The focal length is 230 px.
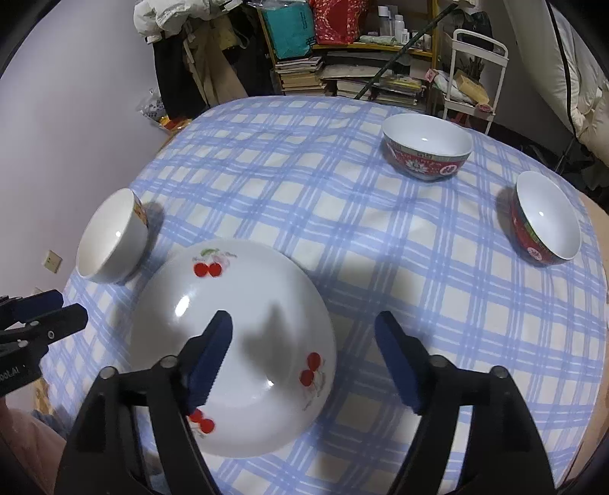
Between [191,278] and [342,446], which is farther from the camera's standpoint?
[191,278]

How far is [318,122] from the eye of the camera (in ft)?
1.090

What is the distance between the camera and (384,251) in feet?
0.681

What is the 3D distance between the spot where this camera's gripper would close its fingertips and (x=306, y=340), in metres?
0.056

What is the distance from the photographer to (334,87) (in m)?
0.869

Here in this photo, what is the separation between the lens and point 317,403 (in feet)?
0.458

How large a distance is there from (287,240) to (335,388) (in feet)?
0.470

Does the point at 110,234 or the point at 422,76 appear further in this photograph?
the point at 422,76

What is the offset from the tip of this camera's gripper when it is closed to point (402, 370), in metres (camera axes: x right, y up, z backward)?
(0.035, -0.007, 0.056)

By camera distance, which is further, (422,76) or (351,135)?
(422,76)

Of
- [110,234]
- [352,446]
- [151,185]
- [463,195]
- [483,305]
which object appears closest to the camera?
[352,446]

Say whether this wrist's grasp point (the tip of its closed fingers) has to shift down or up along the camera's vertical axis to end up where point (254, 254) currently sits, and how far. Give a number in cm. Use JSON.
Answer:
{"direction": "up", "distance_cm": 3.5}

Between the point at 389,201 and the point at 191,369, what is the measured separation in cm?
23.3

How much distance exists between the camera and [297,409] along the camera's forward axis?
0.148 m

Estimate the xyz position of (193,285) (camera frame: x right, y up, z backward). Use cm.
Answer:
(-10.8, -3.1, -20.9)

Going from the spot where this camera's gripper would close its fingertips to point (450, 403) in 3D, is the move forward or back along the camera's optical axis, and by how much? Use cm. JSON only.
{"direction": "back", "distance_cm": 8.1}

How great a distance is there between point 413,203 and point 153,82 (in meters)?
1.299

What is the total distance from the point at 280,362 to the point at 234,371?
44 mm

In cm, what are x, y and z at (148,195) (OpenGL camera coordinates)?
(-26.0, 9.6, -32.2)

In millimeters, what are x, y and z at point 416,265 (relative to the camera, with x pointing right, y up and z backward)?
(102, -12, -196)

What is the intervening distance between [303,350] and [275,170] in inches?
8.41

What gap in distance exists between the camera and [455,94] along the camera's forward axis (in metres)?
0.522

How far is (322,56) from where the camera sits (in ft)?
2.437

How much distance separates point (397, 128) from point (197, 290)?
301 millimetres

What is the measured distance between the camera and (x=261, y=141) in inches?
13.01

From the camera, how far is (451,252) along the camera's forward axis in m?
0.196

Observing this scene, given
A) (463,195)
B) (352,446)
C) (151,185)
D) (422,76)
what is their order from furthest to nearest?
(422,76) → (151,185) → (463,195) → (352,446)
